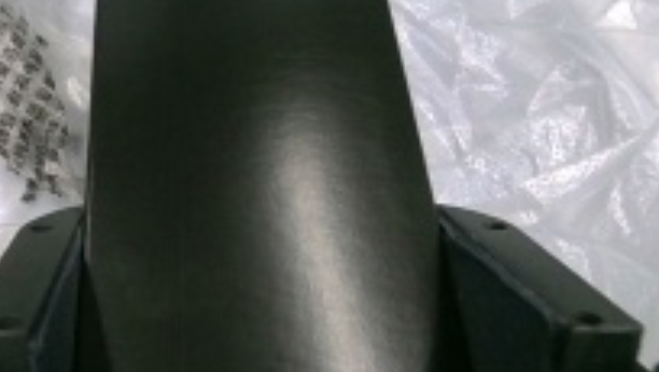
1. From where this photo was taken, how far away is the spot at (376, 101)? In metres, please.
Approx. 0.097 m.
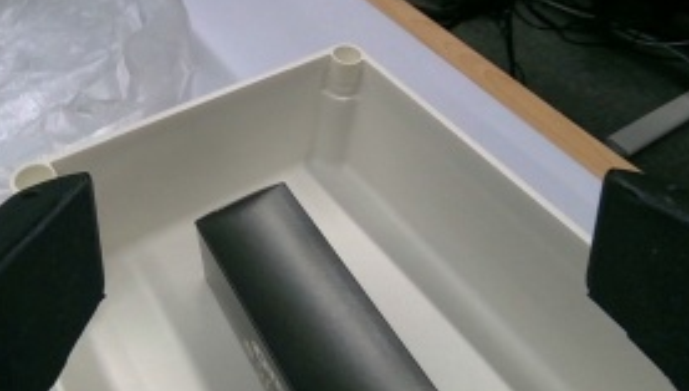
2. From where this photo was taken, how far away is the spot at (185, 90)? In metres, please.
Approx. 0.297 m.
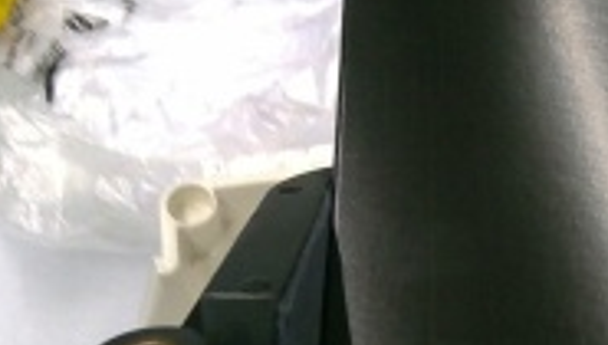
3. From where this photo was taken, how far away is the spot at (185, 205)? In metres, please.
Approx. 0.267 m.
